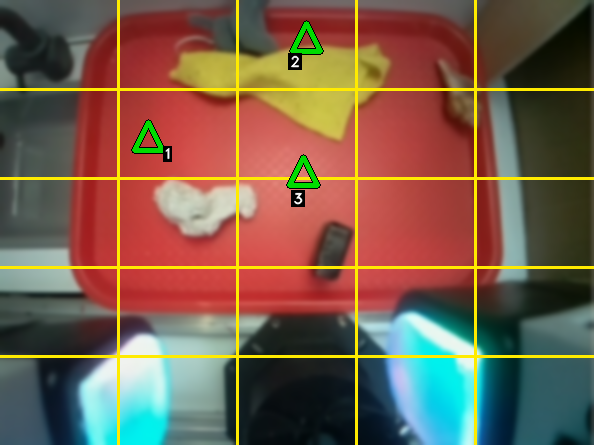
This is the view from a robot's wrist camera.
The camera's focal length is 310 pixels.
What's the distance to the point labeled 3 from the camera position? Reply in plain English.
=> Depth: 11.7in.
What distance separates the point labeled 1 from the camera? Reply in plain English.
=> It's roughly 11.7in from the lens.
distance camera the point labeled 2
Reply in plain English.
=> Maybe 12.1in.
